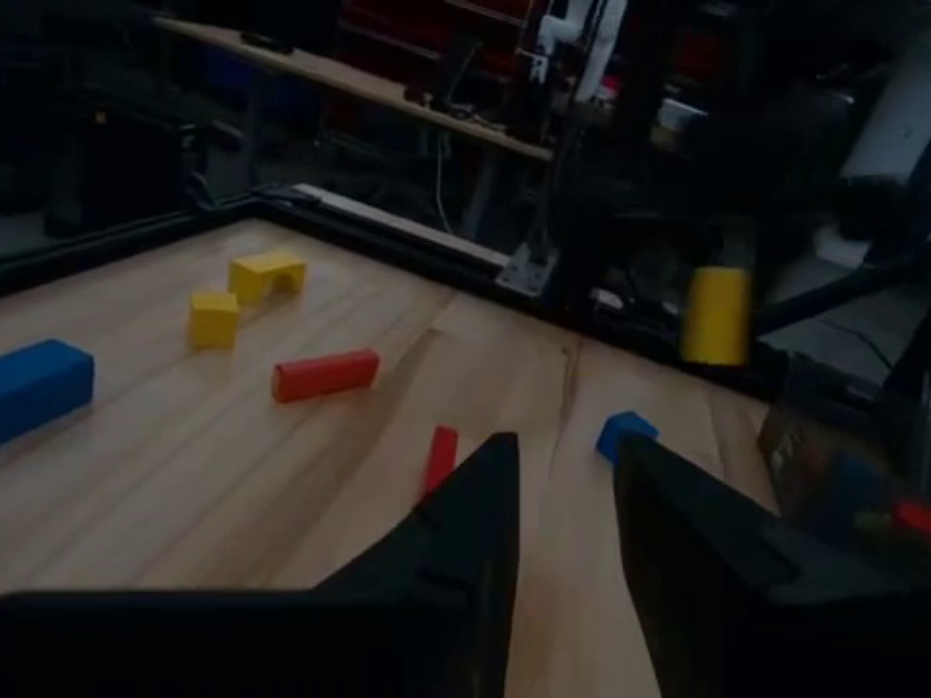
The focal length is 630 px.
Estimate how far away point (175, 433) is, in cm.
35.7
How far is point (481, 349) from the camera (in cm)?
57.8
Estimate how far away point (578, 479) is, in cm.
43.9
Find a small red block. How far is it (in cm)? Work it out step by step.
Position in the image: (305, 379)
Endpoints: (271, 385), (376, 367)
Apparent size = √((376 - 271)² + (385 - 367)²) = 107 px
Actual size ≈ 7.5 cm
Depth = focal length × actual size / apparent size = 630 × 7.5 / 107 = 44.2 cm
